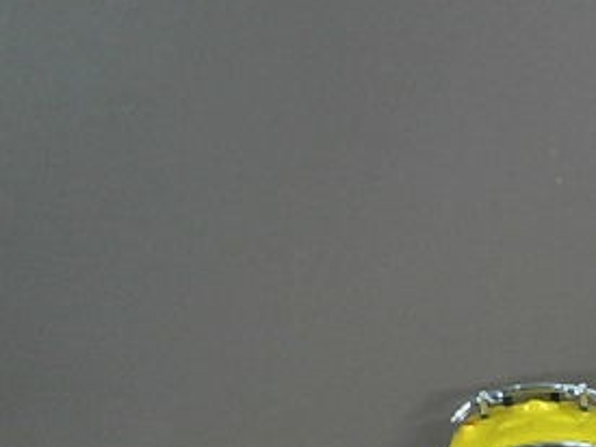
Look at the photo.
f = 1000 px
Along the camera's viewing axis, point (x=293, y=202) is 29 cm out.
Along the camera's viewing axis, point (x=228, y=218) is 29 cm out.
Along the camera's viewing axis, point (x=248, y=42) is 32 cm out.
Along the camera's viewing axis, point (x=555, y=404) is 25 cm out.
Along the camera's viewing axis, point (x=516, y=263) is 27 cm out.
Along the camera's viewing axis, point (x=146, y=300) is 28 cm out.
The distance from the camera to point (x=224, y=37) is 32 cm.
